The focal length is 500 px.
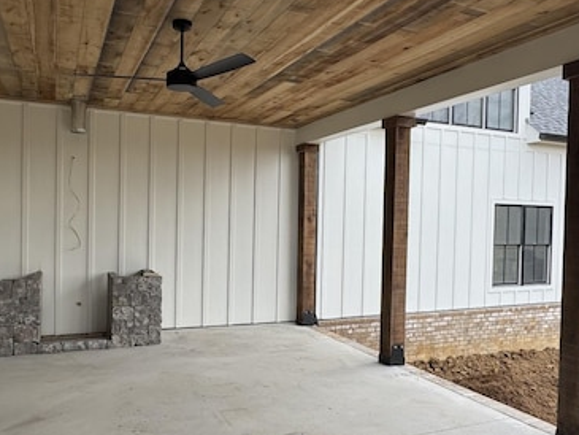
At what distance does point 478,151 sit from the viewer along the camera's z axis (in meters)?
8.67

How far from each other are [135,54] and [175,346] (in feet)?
11.0

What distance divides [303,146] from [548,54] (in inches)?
152

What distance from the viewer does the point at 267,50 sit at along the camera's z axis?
13.3 feet

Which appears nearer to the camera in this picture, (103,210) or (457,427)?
(457,427)

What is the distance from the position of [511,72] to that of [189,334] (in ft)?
15.3

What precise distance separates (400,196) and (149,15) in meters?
3.19

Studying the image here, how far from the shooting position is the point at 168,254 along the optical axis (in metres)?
6.56

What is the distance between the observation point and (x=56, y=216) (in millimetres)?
5973

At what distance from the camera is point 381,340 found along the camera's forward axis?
5545mm

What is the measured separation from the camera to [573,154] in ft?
11.9

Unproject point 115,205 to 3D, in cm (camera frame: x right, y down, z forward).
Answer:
(-225, -15, 627)

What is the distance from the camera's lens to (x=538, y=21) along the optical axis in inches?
137

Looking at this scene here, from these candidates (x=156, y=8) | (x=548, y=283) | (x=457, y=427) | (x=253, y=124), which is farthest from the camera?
(x=548, y=283)

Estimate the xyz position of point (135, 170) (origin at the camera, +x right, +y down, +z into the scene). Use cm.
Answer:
(-201, -60, 637)

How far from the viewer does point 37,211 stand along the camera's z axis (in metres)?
5.88

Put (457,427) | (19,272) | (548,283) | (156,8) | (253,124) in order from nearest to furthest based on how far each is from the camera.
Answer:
(156,8) → (457,427) → (19,272) → (253,124) → (548,283)

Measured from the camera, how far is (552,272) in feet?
31.2

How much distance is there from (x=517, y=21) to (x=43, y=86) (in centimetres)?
453

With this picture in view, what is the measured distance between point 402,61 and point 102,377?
3942 millimetres

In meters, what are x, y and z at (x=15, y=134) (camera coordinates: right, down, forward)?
(-3.31, -1.00, 5.80)

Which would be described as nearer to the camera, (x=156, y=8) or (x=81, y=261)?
(x=156, y=8)

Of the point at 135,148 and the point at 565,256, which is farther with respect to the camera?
the point at 135,148
